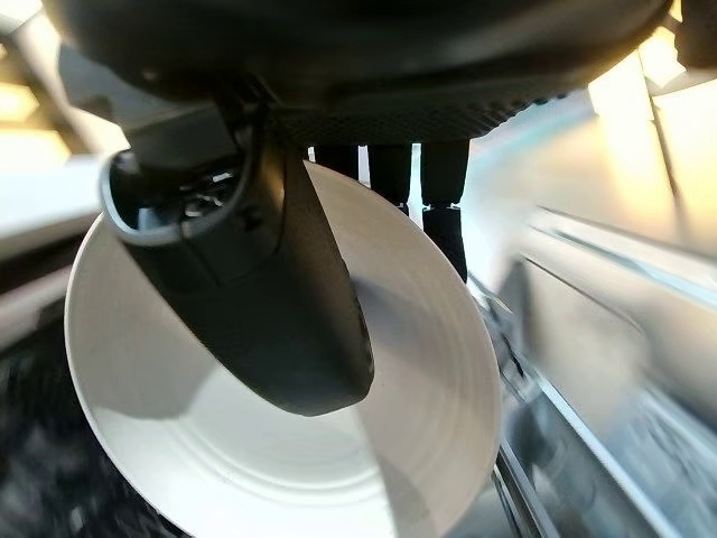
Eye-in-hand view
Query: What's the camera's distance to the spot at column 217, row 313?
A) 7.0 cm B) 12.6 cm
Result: A)
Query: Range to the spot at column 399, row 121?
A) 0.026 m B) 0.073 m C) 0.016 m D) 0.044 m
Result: B)
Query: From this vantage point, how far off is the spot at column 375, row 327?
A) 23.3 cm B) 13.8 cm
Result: B)
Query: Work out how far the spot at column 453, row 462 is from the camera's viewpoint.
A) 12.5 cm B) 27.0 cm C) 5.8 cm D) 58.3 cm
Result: A)
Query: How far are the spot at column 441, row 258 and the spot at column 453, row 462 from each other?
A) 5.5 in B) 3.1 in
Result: B)
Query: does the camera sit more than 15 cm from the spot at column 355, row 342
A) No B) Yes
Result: A)
